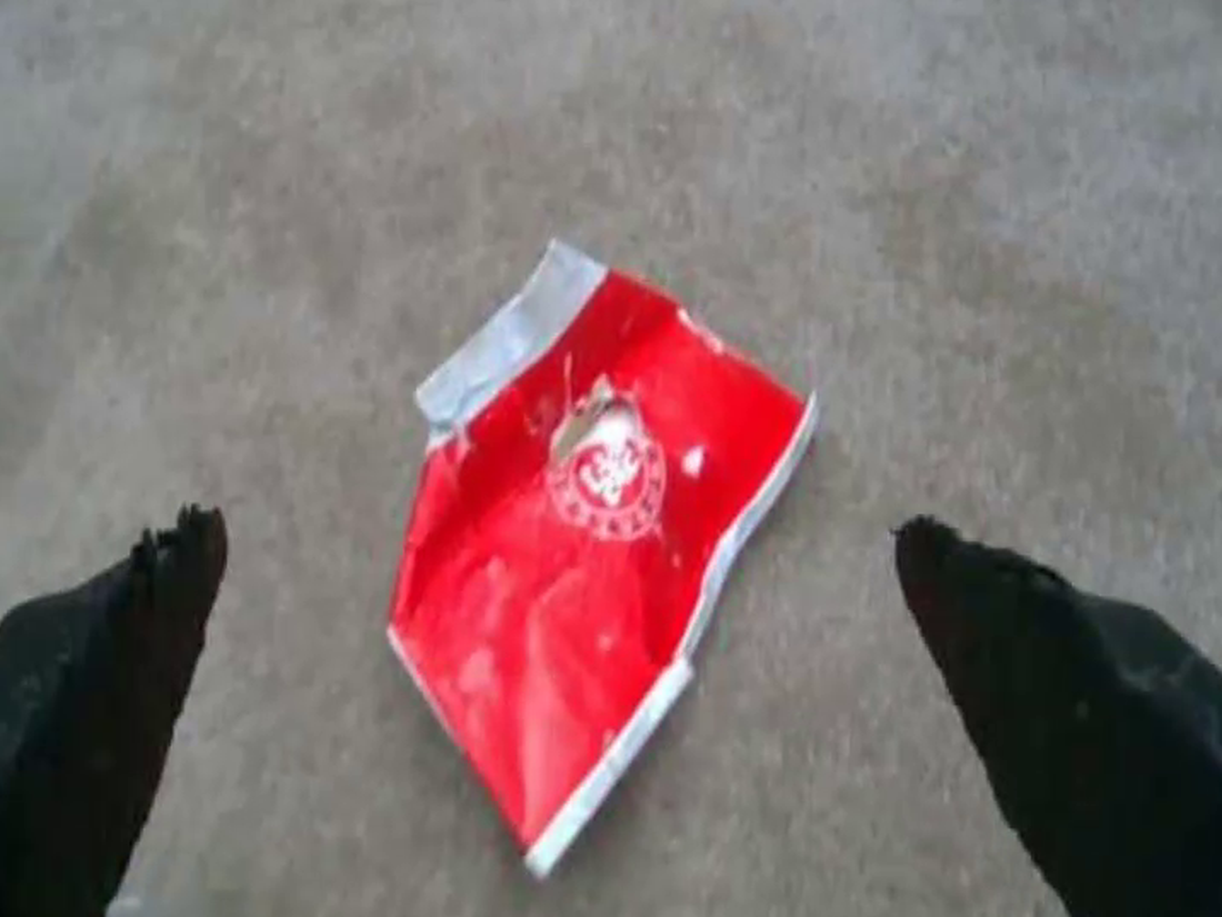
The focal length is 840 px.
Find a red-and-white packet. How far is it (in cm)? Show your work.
Position in the image: (615, 449)
Edges: (433, 708), (700, 324)
Span in the image = √((700 − 433)² + (708 − 324)²) = 468 px
True span ≈ 14.5 cm
Depth = focal length × true span / span in the image = 840 × 14.5 / 468 = 26.0 cm
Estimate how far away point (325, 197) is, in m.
0.423
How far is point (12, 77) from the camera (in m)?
0.530
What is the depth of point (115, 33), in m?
0.542
